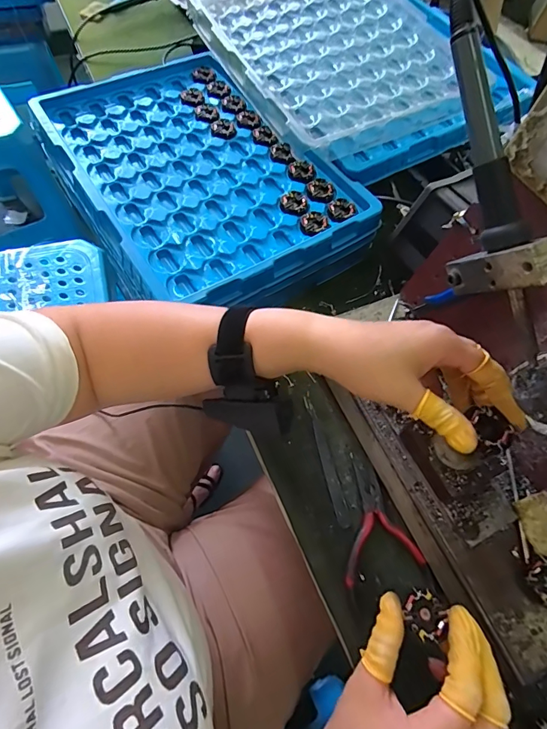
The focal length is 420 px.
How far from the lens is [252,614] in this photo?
448mm

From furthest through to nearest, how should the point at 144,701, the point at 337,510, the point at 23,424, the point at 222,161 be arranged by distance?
the point at 222,161 → the point at 337,510 → the point at 23,424 → the point at 144,701

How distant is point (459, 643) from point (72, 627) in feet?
0.76

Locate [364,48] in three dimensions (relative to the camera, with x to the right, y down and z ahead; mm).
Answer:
(125, -432, 535)

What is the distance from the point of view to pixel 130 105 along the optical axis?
1.683ft

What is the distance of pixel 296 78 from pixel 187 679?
0.62 m

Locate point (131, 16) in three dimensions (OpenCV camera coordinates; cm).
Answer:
(-26.5, -65.4, 71.0)

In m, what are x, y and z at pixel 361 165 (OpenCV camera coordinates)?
(0.102, -0.233, 0.468)

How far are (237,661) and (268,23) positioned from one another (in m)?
0.78

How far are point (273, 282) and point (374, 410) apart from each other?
158mm

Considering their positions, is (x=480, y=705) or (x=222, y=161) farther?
(x=222, y=161)

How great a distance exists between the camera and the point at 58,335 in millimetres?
309

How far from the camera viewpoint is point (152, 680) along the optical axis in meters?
0.26

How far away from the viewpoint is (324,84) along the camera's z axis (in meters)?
0.51

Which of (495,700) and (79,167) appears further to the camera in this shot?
(79,167)

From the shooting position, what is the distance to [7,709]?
19.9 centimetres

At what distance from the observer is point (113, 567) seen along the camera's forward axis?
286 millimetres

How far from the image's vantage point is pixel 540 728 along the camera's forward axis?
12.68 inches

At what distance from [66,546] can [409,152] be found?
19.71 inches

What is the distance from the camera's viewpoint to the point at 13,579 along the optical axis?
225mm

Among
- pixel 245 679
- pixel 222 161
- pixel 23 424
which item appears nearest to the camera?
pixel 23 424

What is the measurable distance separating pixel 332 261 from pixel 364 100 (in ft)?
0.75

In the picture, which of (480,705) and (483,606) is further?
(483,606)
